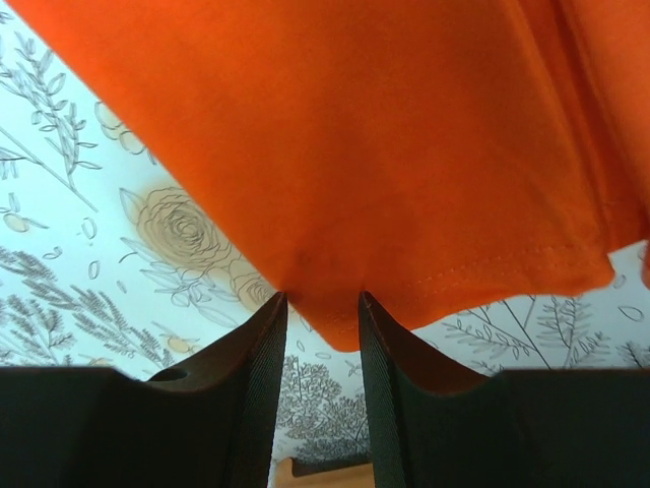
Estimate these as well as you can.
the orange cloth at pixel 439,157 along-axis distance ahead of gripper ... 1.9 cm
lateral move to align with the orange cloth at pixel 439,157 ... right by 3.6 cm
